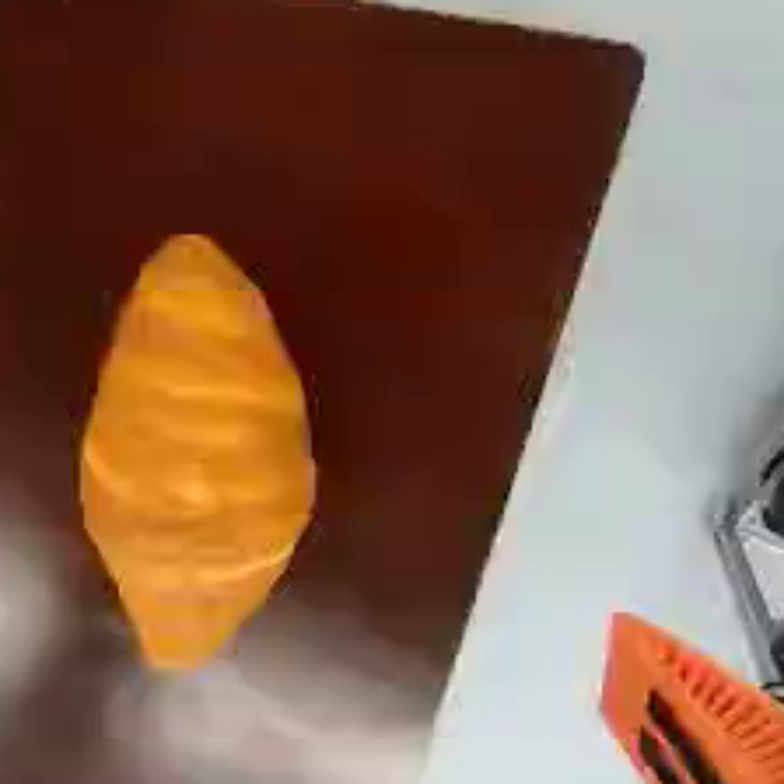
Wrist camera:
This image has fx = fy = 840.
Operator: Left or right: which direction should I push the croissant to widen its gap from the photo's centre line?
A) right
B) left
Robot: B) left
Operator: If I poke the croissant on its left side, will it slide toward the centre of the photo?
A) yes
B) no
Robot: A) yes
